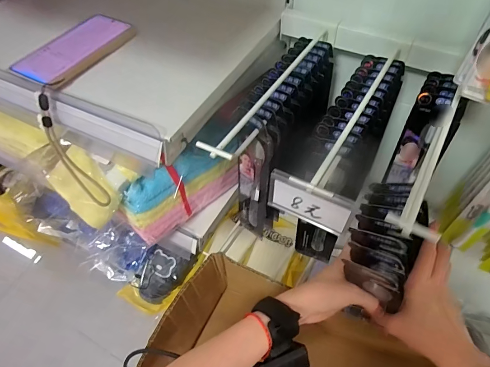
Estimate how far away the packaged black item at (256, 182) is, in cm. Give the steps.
Edge pixels: (263, 126), (258, 236)
True span across the view ≈ 15.8 cm
Span in pixels = sqrt((263 - 258)^2 + (236 - 126)^2) = 110 px
Focal length ≈ 330 px
Distance from the camera = focal length * true span / span in pixels = 330 * 15.8 / 110 = 47.4 cm
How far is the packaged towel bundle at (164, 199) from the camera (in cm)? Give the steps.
Edge pixels: (136, 233), (235, 161)
True span across the view ≈ 19.2 cm
Span in pixels = sqrt((235 - 136)^2 + (233 - 161)^2) = 122 px
Distance from the camera = focal length * true span / span in pixels = 330 * 19.2 / 122 = 51.9 cm
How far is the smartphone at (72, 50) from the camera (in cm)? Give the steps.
Edge pixels: (29, 79), (125, 23)
True span across the view ≈ 14.8 cm
Span in pixels = sqrt((125 - 29)^2 + (79 - 23)^2) = 111 px
Distance from the camera = focal length * true span / span in pixels = 330 * 14.8 / 111 = 44.0 cm
